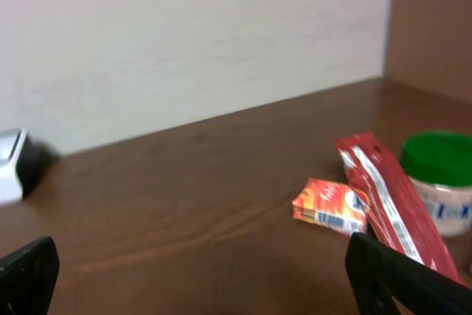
1. If the gripper moves 21 cm in the direction it points, is it still short of the green-lidded jar, or not? Yes or no?
no
2. Looking down from my wrist, is the green-lidded jar off to my left? Yes or no?
no
3. Is the small orange box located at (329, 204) less than 20 cm from the gripper's fingertips? Yes or no?
no
4. How far would the fingers have to move in a straight line to touch the long red packet, in cm? Leave out the unit.
24.9
